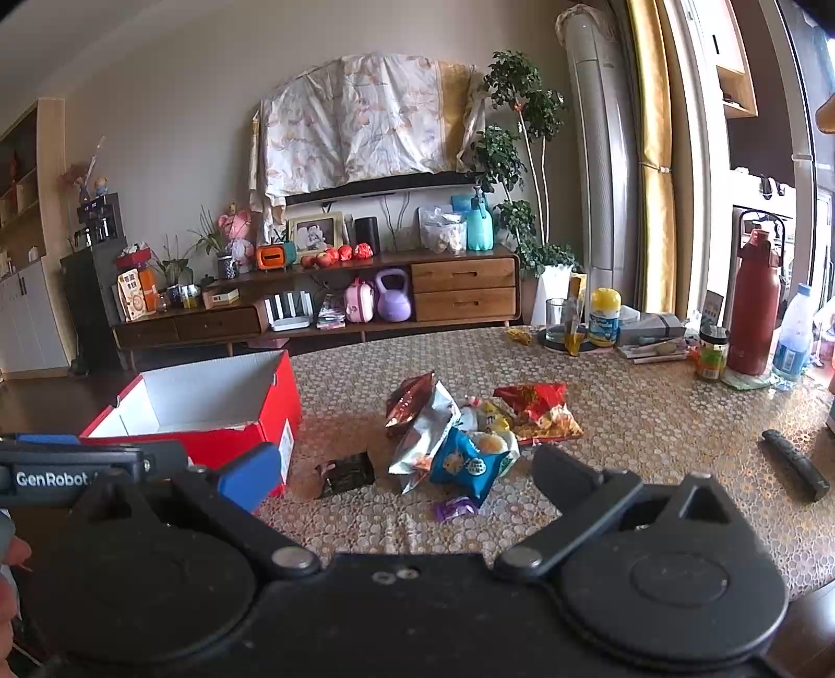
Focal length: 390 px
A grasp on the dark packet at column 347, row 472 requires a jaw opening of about 3.9 cm.
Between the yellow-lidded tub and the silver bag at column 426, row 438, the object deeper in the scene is the yellow-lidded tub.
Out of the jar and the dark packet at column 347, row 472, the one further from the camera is the jar.
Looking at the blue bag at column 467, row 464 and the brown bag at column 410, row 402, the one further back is the brown bag.
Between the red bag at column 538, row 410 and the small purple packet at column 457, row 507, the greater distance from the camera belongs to the red bag.
